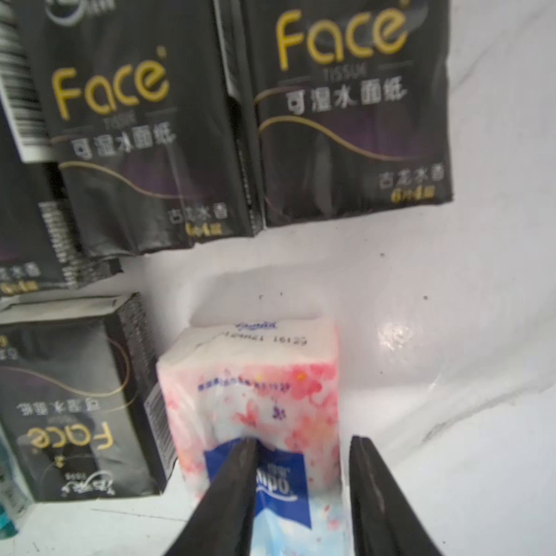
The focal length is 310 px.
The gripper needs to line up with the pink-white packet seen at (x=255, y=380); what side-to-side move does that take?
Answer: 14 mm left, approximately.
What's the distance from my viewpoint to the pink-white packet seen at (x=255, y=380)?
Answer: Maybe 84 mm.
